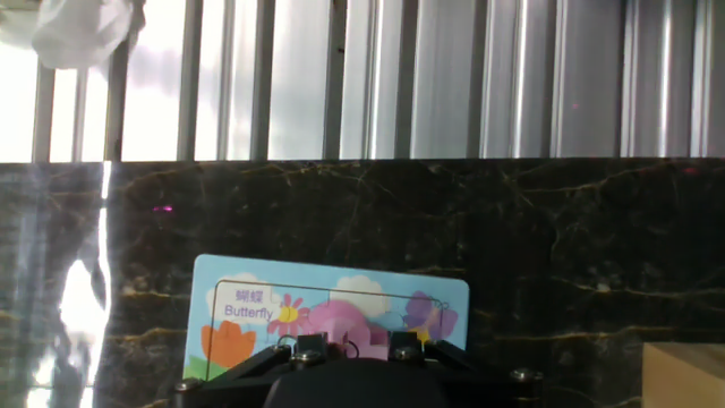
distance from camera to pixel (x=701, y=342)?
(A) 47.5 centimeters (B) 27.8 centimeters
(B)
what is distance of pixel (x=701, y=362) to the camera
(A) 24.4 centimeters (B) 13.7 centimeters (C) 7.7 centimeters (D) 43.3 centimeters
(A)
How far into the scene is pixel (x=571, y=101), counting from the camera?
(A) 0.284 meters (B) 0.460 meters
(A)
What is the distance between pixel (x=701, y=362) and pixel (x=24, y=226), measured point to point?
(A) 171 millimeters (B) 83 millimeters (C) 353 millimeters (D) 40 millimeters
(C)
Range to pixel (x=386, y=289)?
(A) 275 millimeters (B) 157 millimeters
(A)
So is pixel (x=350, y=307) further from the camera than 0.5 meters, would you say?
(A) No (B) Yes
(A)
